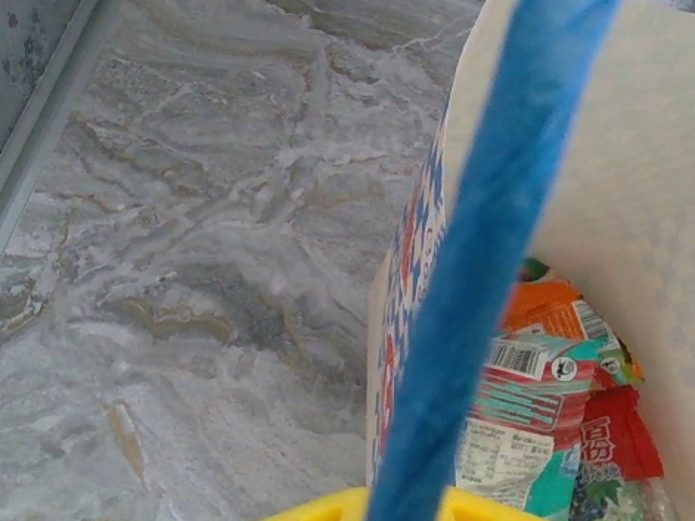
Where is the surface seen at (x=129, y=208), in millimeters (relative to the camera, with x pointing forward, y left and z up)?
(423, 154, 36)

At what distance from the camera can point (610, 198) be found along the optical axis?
1.009 feet

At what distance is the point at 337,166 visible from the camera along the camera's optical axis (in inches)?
18.15

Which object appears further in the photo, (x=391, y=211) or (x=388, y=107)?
(x=388, y=107)

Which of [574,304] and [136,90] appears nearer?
[574,304]

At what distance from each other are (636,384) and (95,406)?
1.119 ft

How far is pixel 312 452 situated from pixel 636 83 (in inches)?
10.94

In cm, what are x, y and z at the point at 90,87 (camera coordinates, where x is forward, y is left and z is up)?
(46.1, 19.5, 13.1)

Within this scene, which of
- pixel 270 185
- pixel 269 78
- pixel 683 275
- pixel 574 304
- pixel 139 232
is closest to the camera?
pixel 683 275

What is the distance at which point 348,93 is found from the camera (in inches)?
19.36

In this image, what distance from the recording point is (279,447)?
36.8 centimetres

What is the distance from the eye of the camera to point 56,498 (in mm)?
341

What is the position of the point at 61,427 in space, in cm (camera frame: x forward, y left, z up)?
(35.8, 17.5, -10.2)

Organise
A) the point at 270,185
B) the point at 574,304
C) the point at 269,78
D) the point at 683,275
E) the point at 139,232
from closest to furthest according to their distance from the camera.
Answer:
the point at 683,275 < the point at 574,304 < the point at 139,232 < the point at 270,185 < the point at 269,78

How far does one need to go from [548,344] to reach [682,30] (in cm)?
14.5

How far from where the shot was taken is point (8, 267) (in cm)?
39.5

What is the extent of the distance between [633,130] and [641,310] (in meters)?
0.132

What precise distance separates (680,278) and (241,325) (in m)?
0.275

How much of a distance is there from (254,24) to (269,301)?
0.251 metres

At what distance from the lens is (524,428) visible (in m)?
0.274

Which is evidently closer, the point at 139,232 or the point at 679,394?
the point at 679,394

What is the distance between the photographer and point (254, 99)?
47.6 centimetres

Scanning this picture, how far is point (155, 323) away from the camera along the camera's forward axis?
0.391m
